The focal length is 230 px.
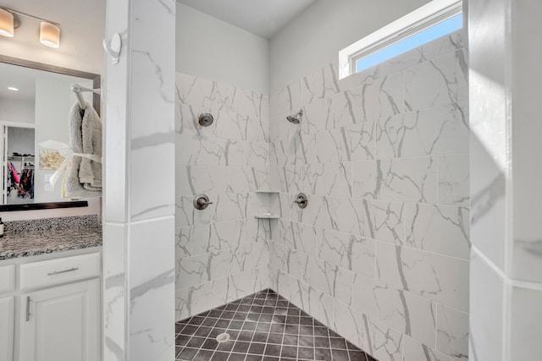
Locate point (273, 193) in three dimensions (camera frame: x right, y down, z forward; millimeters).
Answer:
(31, 133, 2432)

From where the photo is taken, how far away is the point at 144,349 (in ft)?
1.72

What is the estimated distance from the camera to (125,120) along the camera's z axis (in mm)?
510

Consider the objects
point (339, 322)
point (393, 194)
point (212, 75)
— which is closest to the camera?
point (393, 194)

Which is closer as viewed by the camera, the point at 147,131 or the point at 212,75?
the point at 147,131

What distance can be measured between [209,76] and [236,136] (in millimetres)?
602

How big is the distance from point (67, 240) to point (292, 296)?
5.94ft

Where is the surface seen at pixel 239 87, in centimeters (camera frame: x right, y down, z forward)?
(-32, -94, 234)

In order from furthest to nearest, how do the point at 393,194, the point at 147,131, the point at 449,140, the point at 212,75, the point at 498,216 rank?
the point at 212,75 > the point at 393,194 > the point at 449,140 > the point at 147,131 > the point at 498,216

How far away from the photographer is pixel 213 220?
217 centimetres

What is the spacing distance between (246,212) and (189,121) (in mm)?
1027

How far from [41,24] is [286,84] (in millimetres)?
1887

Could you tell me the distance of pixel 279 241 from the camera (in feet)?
7.77

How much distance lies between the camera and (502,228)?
0.68 ft

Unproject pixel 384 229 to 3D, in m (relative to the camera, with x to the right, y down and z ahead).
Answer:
(0.73, 0.32, 1.48)

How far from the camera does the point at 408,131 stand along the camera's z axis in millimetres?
1367

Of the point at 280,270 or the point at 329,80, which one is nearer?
the point at 329,80

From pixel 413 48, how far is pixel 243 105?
1.50 meters

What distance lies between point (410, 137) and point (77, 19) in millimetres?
2479

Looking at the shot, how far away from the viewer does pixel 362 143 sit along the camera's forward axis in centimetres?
162

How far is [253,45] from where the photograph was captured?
2.44m

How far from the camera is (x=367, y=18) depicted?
5.24 ft

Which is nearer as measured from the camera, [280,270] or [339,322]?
[339,322]
